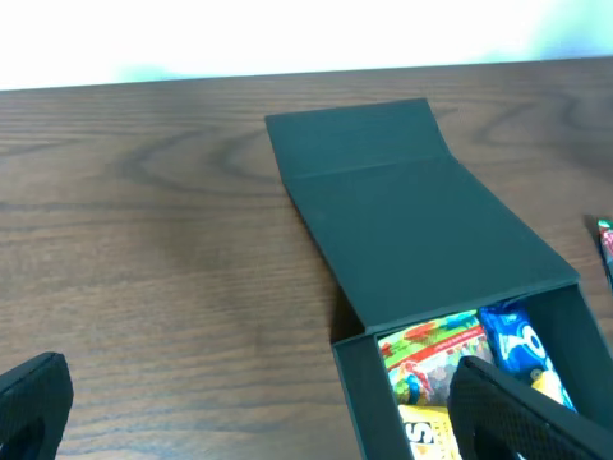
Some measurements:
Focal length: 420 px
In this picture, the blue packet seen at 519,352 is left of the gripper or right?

Right.

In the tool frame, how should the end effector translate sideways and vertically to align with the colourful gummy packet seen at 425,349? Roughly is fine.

0.14 m to the right and 0.17 m down.

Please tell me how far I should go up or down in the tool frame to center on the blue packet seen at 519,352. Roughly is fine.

0.18 m down.

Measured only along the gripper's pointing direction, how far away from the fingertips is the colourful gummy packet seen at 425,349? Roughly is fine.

0.20 m.

